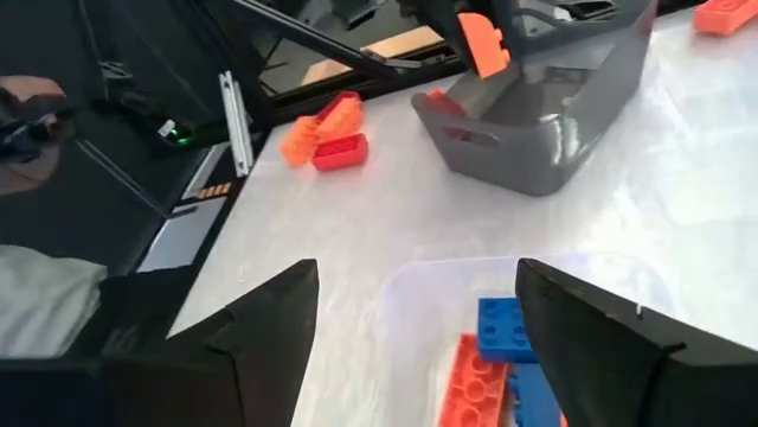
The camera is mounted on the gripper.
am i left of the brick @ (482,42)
yep
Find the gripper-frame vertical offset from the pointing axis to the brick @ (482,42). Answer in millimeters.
Shift 74mm up.
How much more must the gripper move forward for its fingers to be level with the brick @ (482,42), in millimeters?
The brick @ (482,42): 208mm.
